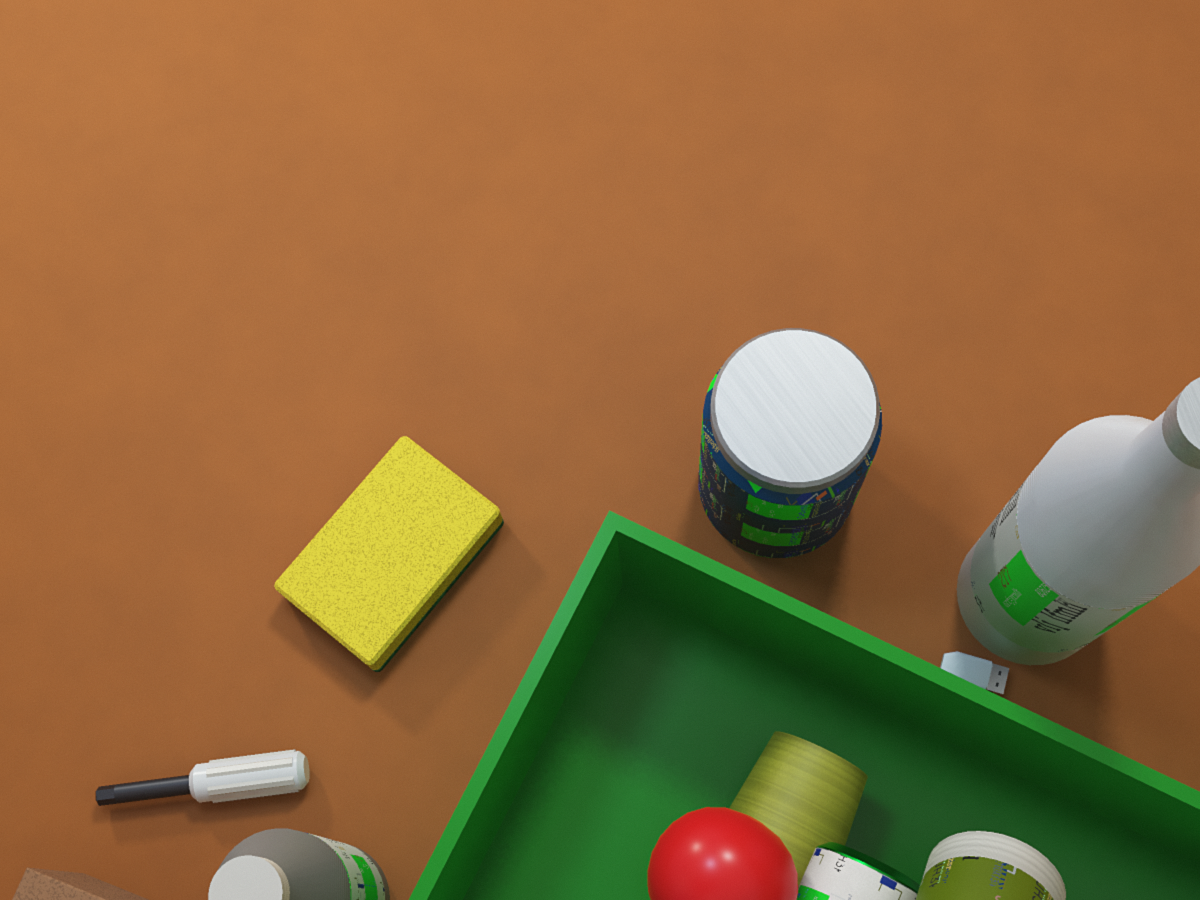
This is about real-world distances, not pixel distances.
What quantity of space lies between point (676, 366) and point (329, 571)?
22.1 centimetres

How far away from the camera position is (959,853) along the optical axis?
67.2 centimetres

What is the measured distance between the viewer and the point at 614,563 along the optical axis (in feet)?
2.535

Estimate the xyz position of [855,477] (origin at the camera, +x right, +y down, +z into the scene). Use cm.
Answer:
(11.9, 1.3, 73.4)

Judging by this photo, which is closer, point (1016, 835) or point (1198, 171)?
point (1016, 835)

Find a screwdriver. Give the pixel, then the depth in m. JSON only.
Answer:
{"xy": [220, 780], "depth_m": 0.801}

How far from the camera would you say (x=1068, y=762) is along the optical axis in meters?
0.720

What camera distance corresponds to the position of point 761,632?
2.567ft

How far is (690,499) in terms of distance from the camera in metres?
0.855

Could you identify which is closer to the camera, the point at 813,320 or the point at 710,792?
the point at 710,792

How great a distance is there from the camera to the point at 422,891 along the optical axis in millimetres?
684

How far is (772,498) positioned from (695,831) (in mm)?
156

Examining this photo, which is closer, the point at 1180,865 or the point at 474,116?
the point at 1180,865

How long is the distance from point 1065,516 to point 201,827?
1.521 ft

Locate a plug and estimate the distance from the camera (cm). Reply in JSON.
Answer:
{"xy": [976, 671], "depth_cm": 81.3}

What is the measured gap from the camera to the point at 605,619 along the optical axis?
0.834m

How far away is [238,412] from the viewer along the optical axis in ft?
2.887

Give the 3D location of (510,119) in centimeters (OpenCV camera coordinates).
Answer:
(-5.3, -19.5, 92.7)

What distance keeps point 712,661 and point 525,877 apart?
146 mm
